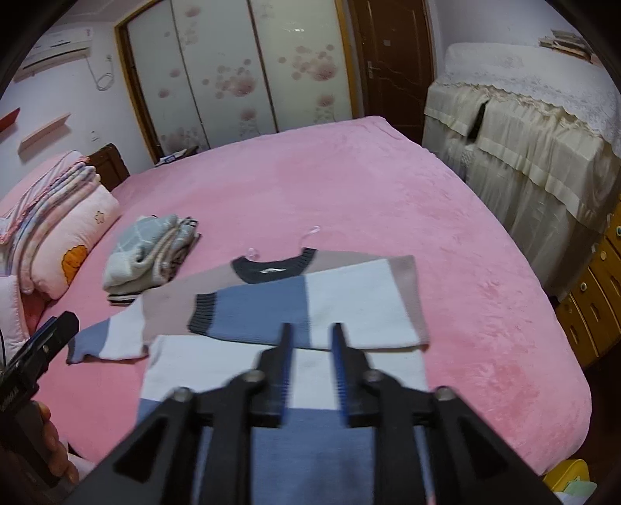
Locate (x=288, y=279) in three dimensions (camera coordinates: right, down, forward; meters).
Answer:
(-0.043, 0.021, 0.420)

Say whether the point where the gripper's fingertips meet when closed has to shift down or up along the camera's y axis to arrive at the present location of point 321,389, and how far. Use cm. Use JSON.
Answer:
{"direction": "down", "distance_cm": 12.3}

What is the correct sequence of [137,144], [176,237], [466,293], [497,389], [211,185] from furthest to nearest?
[137,144] → [211,185] → [176,237] → [466,293] → [497,389]

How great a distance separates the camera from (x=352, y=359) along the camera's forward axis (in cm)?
9.1

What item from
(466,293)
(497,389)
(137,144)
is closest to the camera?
(497,389)

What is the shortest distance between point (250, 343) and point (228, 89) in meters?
2.223

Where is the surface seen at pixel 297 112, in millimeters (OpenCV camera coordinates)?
(-132, -1389, 1803)

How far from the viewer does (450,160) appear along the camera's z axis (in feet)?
3.981

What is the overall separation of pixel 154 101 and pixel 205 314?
2537 millimetres

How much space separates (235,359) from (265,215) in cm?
39.4

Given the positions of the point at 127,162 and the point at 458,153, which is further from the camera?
the point at 127,162

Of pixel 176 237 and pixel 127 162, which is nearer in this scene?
pixel 176 237

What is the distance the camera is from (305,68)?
1494 millimetres

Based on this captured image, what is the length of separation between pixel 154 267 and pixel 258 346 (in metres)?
0.315

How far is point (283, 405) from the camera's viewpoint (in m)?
0.068

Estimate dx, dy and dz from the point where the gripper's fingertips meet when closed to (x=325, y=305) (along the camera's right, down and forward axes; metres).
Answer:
(0.019, 0.023, 0.243)

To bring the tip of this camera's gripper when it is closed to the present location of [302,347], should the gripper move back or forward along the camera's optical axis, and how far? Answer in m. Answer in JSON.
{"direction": "forward", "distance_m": 0.200}

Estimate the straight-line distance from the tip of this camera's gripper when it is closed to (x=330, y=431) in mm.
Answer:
200

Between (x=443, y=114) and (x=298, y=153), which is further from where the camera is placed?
(x=443, y=114)

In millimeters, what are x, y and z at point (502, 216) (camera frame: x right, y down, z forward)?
(924, -247, 858)

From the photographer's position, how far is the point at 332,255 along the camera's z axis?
0.447m

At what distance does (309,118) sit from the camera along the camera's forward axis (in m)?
1.844

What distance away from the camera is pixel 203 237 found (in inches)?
23.97

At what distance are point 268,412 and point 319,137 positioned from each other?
124.2 cm

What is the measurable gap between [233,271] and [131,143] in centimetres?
234.6

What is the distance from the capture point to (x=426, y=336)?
0.300 m

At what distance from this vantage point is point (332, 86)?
1.619 meters
